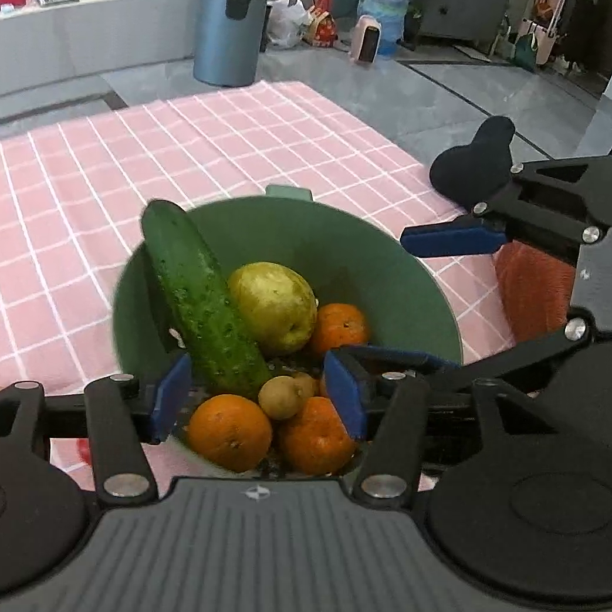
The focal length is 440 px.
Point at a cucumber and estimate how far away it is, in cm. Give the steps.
Location: (202, 301)
Endpoints: (170, 315), (228, 287)
Size in pixels = sqrt((228 - 170)**2 + (315 - 287)**2) = 64 px
Real size ~ 3.5 cm
Distance = focal length * real size / size in pixels = 440 * 3.5 / 64 = 24.1 cm
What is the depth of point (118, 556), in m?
0.041
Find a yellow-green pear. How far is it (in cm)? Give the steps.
Location: (276, 304)
Endpoints: (254, 262), (301, 348)
Size in pixels = sqrt((301 - 254)**2 + (348 - 262)**2) = 98 px
Real size ~ 6.1 cm
Distance = focal length * real size / size in pixels = 440 * 6.1 / 98 = 27.4 cm
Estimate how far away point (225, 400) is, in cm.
21.7
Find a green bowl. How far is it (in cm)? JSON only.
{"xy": [372, 249], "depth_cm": 29.1}
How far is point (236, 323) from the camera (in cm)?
23.7
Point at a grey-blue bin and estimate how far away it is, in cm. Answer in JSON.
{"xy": [229, 31], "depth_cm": 140.0}
